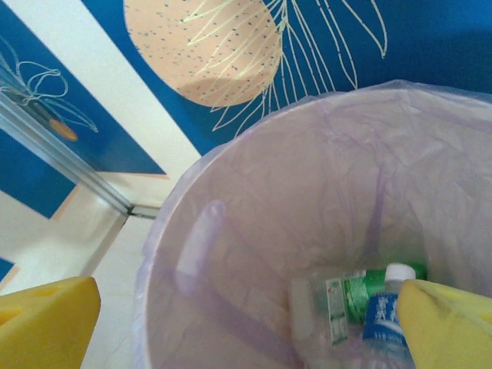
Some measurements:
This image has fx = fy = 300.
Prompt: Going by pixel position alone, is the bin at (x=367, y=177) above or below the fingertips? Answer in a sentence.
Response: In the picture, the bin at (x=367, y=177) is above the fingertips.

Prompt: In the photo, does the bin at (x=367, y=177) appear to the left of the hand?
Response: Nope

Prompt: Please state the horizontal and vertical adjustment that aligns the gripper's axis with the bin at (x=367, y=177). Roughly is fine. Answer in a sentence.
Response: The sideways and vertical offset from the gripper's axis to the bin at (x=367, y=177) is 12 centimeters to the right and 6 centimeters down.

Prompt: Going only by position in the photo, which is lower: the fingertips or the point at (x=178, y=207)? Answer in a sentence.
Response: The fingertips are lower in the photo.

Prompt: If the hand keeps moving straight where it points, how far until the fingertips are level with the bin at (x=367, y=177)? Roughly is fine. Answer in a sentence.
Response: For the fingertips to be even with the bin at (x=367, y=177), the arm must advance 21 centimeters.

